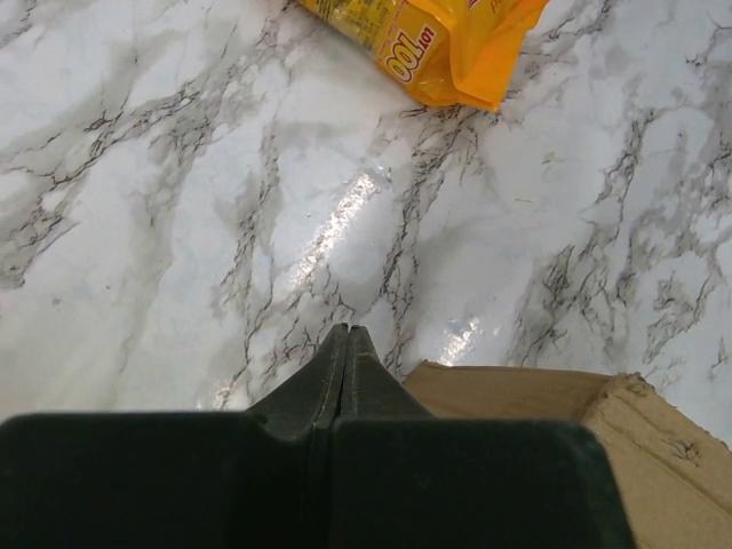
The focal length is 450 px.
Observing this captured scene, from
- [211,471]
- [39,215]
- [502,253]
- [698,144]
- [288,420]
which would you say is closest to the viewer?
[211,471]

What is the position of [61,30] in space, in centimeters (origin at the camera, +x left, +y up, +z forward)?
(19.1, 15.5, 27.4)

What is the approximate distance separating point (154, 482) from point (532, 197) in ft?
1.087

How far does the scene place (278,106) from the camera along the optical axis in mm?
296

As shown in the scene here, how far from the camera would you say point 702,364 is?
0.334 m

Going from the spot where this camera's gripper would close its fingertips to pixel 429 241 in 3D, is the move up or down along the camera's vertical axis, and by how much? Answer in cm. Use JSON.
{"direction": "up", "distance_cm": 4.4}

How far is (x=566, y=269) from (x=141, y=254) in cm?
28.4

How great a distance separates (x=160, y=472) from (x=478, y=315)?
11.26 inches

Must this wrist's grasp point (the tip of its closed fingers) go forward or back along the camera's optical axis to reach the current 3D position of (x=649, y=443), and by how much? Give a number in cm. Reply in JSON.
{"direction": "back", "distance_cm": 3.3}

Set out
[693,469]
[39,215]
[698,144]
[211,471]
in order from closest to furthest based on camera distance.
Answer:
[211,471]
[693,469]
[39,215]
[698,144]

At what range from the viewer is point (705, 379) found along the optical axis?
1.092 ft

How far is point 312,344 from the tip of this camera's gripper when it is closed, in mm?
133

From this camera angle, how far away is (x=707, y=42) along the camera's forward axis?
1.254 ft

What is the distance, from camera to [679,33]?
377mm

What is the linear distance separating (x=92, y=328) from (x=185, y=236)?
0.074m

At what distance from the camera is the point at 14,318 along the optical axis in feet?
0.808

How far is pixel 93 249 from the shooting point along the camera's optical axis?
26.0 cm

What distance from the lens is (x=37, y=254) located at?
0.253 metres

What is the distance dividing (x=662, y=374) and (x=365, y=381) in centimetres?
32.0

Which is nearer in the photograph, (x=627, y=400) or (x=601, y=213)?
(x=627, y=400)

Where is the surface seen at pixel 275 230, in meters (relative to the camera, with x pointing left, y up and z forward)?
(0.059, 0.031, 0.283)

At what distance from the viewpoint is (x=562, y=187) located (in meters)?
0.331

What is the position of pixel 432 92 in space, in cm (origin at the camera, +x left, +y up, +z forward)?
(-4.2, 12.3, 29.1)

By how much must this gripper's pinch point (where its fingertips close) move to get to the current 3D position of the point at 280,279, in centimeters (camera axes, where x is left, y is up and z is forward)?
(4.9, 1.9, 13.0)

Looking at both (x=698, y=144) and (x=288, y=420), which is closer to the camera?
(x=288, y=420)

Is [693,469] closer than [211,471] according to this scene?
No

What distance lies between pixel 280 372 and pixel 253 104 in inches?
6.83
